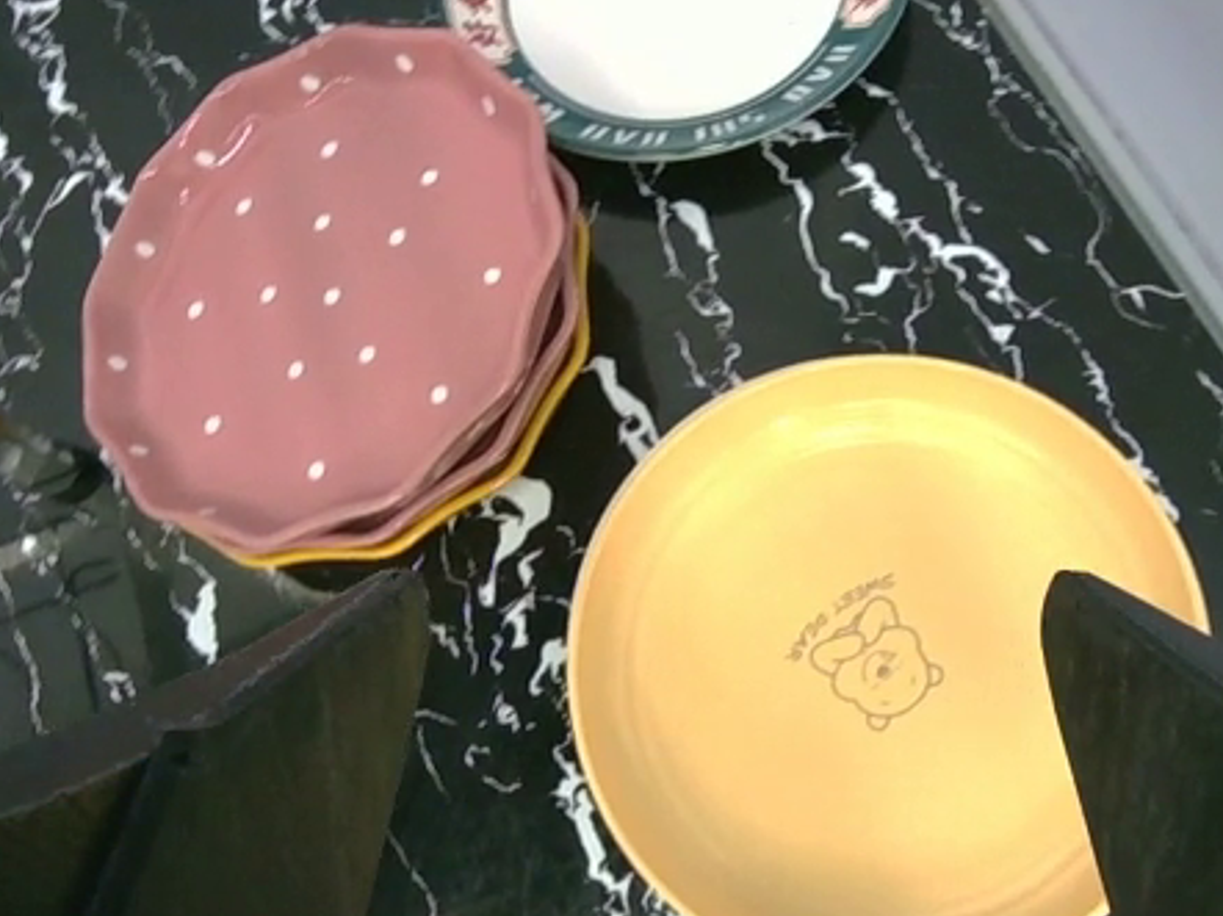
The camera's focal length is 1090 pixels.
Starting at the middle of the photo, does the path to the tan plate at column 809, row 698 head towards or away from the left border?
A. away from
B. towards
A. away from

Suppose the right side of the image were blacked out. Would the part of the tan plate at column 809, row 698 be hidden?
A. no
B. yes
B. yes

